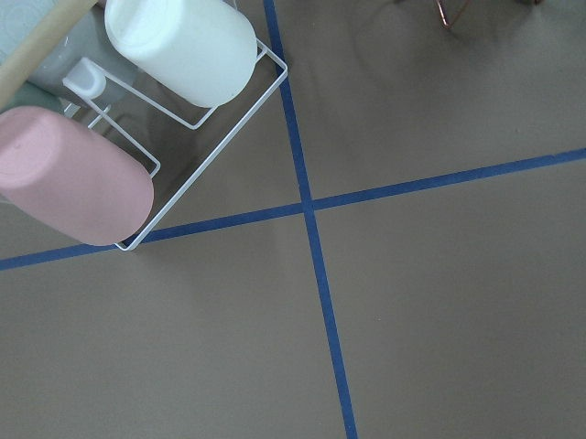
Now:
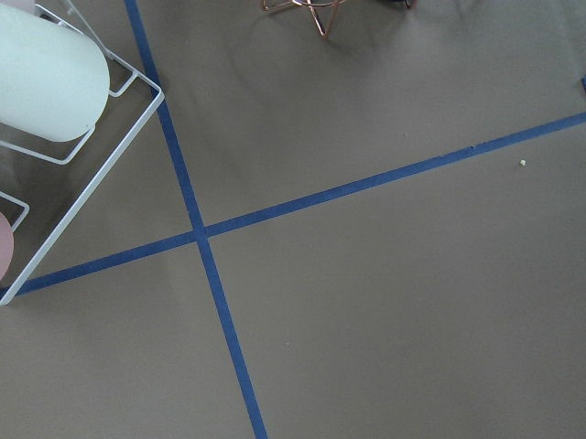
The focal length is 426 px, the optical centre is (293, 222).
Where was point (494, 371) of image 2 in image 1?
[581, 374]
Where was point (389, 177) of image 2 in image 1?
[497, 171]
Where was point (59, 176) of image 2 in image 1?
[187, 140]
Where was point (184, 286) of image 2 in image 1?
[288, 253]
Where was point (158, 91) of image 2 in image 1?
[284, 69]
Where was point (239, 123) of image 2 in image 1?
[355, 105]
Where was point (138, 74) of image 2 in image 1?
[267, 51]
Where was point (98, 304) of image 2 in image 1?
[210, 259]
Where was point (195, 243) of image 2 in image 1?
[302, 214]
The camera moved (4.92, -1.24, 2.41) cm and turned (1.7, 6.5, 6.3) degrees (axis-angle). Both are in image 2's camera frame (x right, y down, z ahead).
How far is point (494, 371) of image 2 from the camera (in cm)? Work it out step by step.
In image 1: (581, 374)
Lens distortion: small
Corrected for the turn = (581, 374) rotated by (-1.7, -6.5, -6.3) degrees = (532, 349)
Parallax in x = 532 - 494 = 38 px
Pixels from centre = 532 - 293 = 239 px
Depth = (focal length * move right - pixels from centre * move ahead) / parallax = (426 * 4.92 - 239 * 2.41) / 38 = (2095.92 - 575.99) / 38 = 1519.93 / 38 = 40.0 cm
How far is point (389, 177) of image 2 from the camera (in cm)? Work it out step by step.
In image 1: (497, 171)
Lens distortion: small
Corrected for the turn = (497, 171) rotated by (-1.7, -6.5, -6.3) degrees = (434, 167)
Parallax in x = 434 - 389 = 45 px
Pixels from centre = 434 - 293 = 141 px
Depth = (focal length * move right - pixels from centre * move ahead) / parallax = (426 * 4.92 - 141 * 2.41) / 45 = (2095.92 - 339.81) / 45 = 1756.11 / 45 = 39.0 cm
